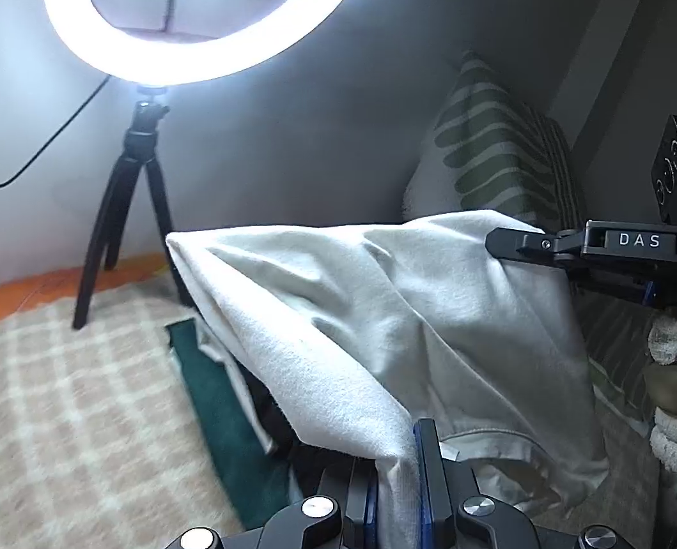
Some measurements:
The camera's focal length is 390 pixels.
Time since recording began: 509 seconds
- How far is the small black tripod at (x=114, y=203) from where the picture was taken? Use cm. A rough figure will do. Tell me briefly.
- From the viewpoint of this photo, the small black tripod at (x=114, y=203) is 29 centimetres away.
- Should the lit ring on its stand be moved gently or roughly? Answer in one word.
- Gently
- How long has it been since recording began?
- 509 seconds
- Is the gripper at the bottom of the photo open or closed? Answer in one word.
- Closed
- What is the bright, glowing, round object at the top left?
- It is a ring light.
